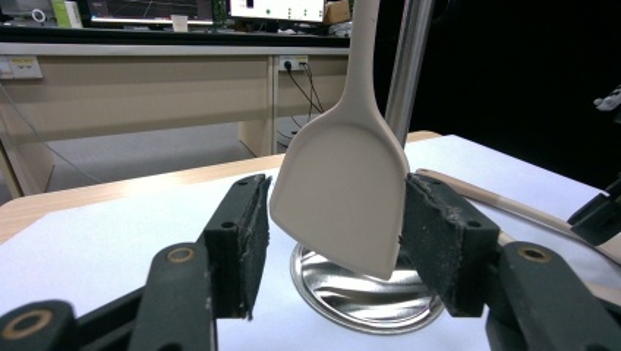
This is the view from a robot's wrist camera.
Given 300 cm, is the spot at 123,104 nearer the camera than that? Yes
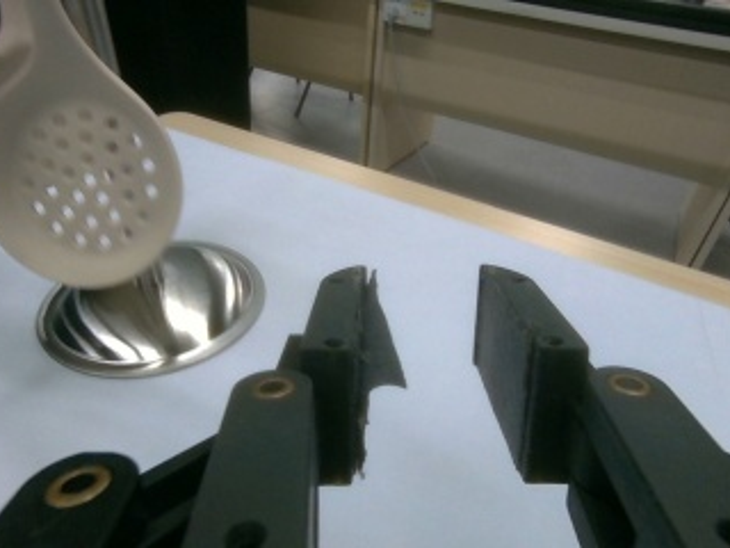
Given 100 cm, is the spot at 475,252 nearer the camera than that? Yes
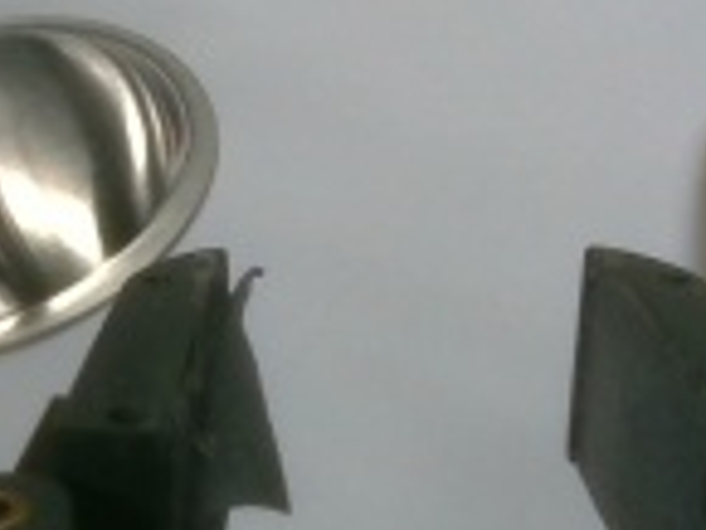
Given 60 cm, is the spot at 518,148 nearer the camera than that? Yes
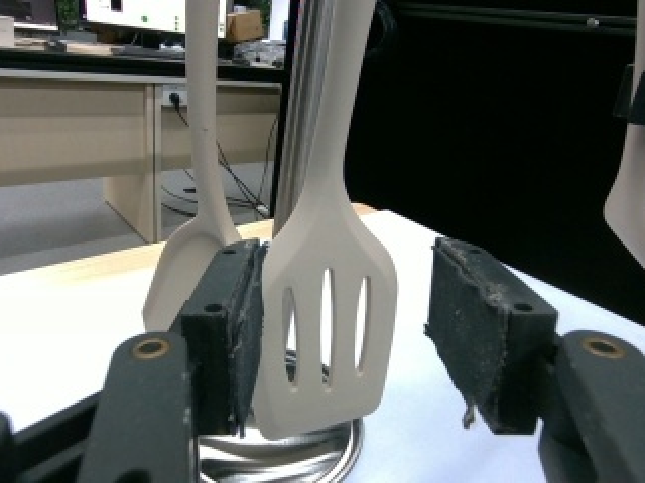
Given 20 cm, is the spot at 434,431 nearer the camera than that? No
